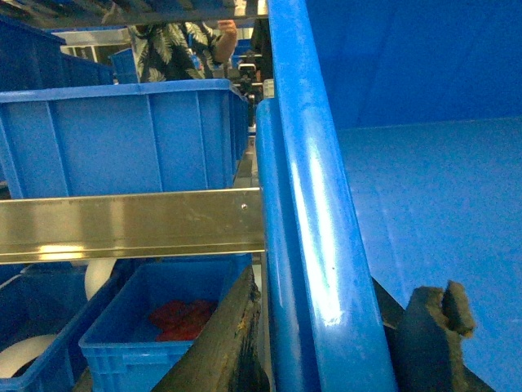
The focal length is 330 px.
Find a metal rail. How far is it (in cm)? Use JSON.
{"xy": [205, 222], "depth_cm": 46.3}
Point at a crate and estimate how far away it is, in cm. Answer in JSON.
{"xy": [124, 355], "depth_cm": 71.6}
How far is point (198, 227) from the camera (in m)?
0.467
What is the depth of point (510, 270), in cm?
23.7
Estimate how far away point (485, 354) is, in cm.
20.7
